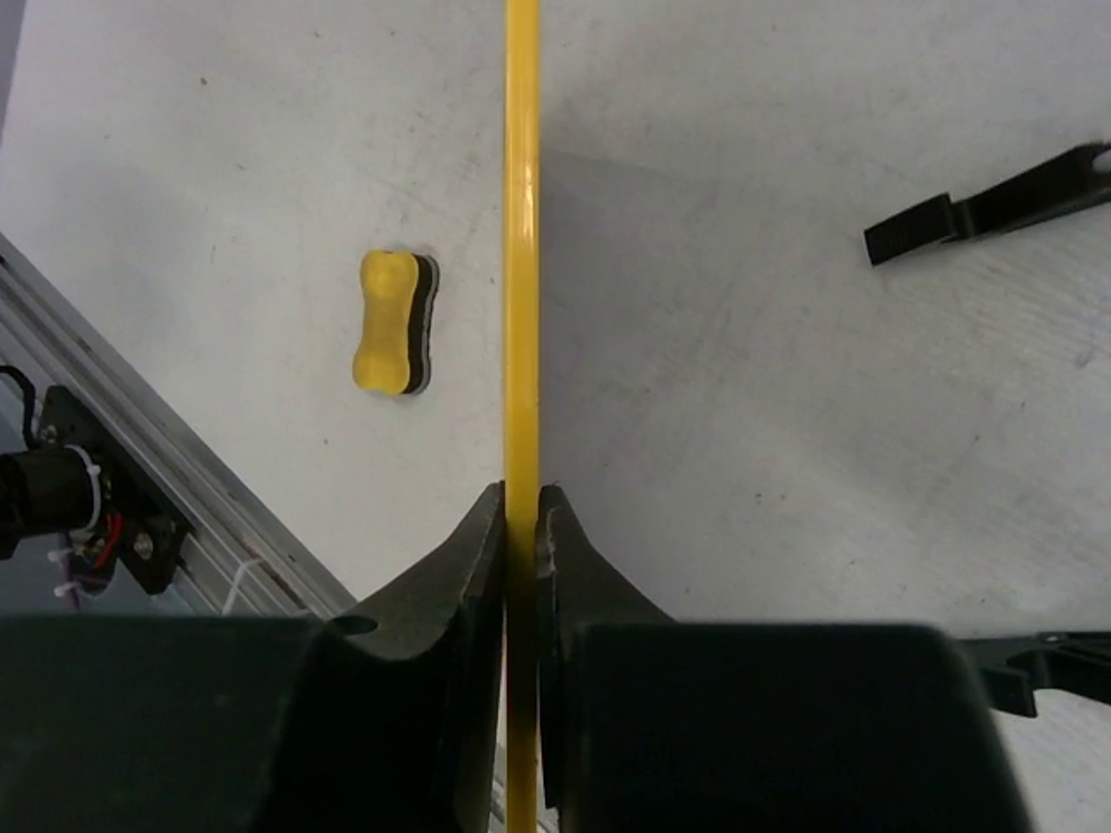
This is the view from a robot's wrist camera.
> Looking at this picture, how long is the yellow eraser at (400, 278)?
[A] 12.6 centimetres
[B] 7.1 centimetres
[B]
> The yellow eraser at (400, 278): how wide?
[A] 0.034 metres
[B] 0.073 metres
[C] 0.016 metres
[A]
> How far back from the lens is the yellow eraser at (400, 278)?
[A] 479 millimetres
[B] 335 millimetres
[B]
